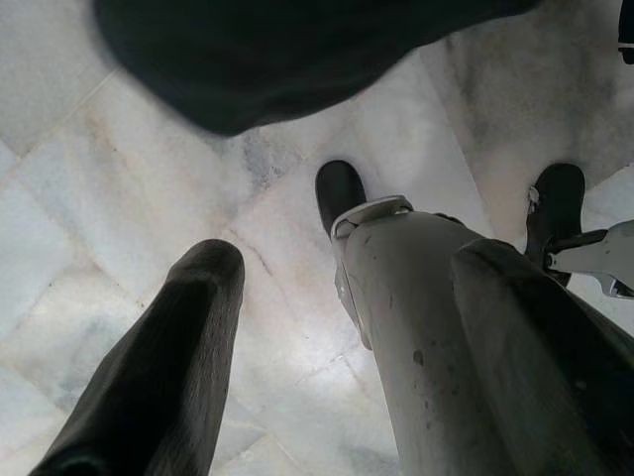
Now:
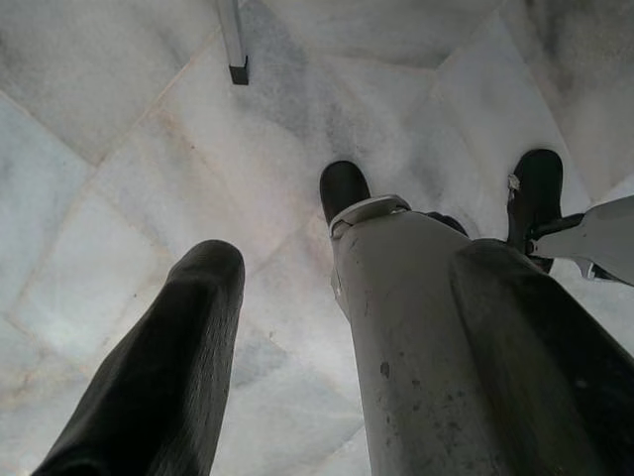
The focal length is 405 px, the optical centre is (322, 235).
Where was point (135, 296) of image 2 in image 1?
[50, 285]
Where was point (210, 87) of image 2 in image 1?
[135, 95]
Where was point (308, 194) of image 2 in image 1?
[222, 208]
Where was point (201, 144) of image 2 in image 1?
[123, 147]
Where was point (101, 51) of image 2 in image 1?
[33, 47]
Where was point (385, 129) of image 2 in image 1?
[301, 153]
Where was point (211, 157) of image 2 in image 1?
[131, 161]
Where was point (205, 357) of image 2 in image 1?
on the gripper
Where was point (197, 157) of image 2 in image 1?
[118, 159]
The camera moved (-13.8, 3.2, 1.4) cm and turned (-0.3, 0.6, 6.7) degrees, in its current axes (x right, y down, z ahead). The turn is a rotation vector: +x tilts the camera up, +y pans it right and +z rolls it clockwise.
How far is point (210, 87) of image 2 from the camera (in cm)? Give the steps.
Same point in image 1: (135, 95)
Lens distortion: small
Corrected for the turn = (135, 95) rotated by (0.3, -0.6, -6.7) degrees = (114, 115)
Disparity in x = 114 - 210 = -96 px
Pixels from centre = 114 - 322 = -208 px
Depth = (focal length · move right - pixels from centre · move ahead) / disparity = (405 · (-13.8) - (-208) · 1.4) / (-96) = (-5589 - (-291.2)) / (-96) = -5297.8 / (-96) = 55.2 cm
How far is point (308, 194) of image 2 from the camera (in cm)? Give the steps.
Same point in image 1: (222, 208)
Lens distortion: small
Corrected for the turn = (222, 208) rotated by (0.3, -0.6, -6.7) degrees = (215, 218)
Disparity in x = 215 - 308 = -93 px
Pixels from centre = 215 - 322 = -107 px
Depth = (focal length · move right - pixels from centre · move ahead) / disparity = (405 · (-13.8) - (-107) · 1.4) / (-93) = (-5589 - (-149.8)) / (-93) = -5439.2 / (-93) = 58.5 cm
